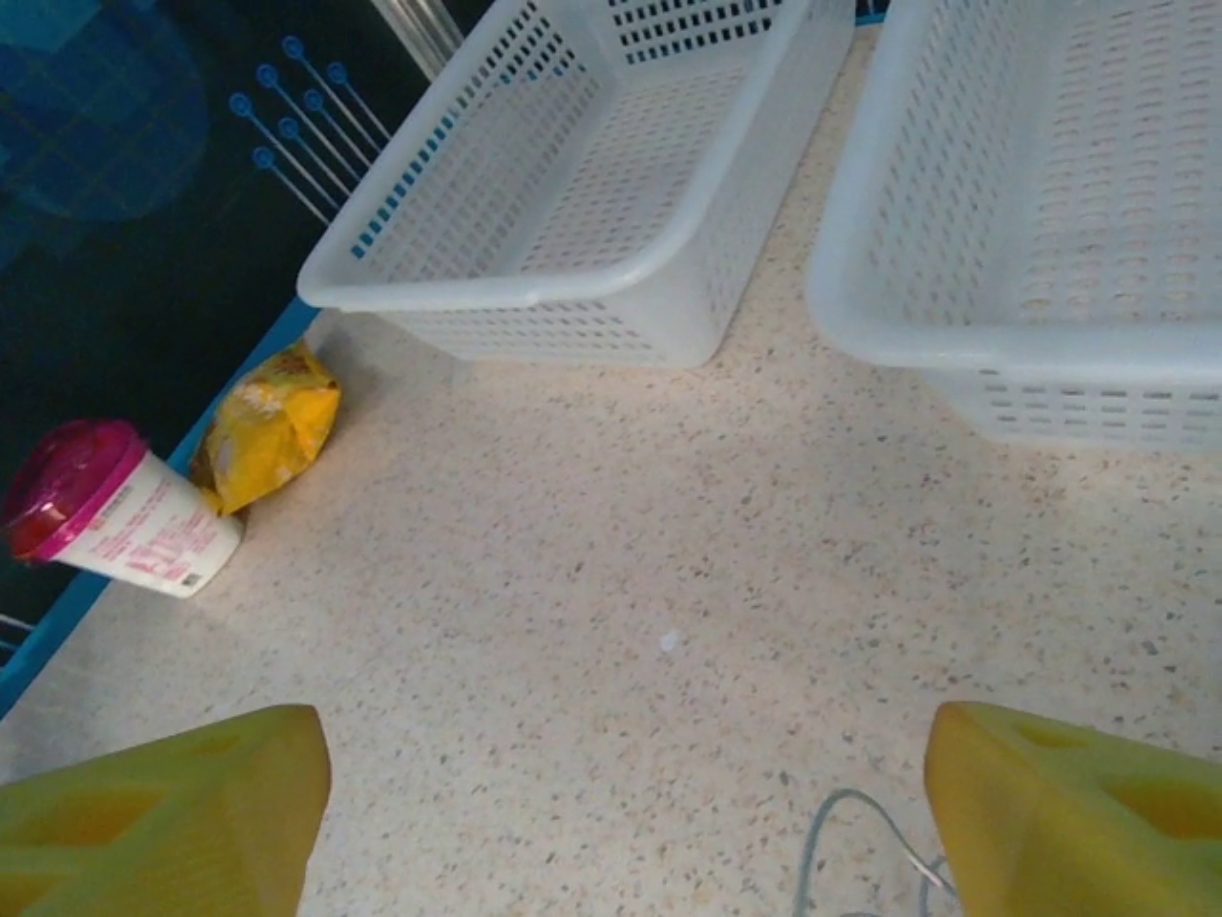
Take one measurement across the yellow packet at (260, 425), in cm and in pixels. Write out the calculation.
True span: about 7.5 cm
Edge pixels: (233, 389), (297, 475)
Span in pixels = sqrt((297 - 233)^2 + (475 - 389)^2) = 107 px
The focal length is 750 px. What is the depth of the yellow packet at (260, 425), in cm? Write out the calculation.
Distance = focal length * true span / span in pixels = 750 * 7.5 / 107 = 52.6 cm
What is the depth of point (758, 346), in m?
0.376
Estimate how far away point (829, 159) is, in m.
0.428
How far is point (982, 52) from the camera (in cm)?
32.9
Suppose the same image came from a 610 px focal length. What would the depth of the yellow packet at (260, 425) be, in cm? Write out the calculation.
Distance = focal length * true span / span in pixels = 610 * 7.5 / 107 = 42.8 cm
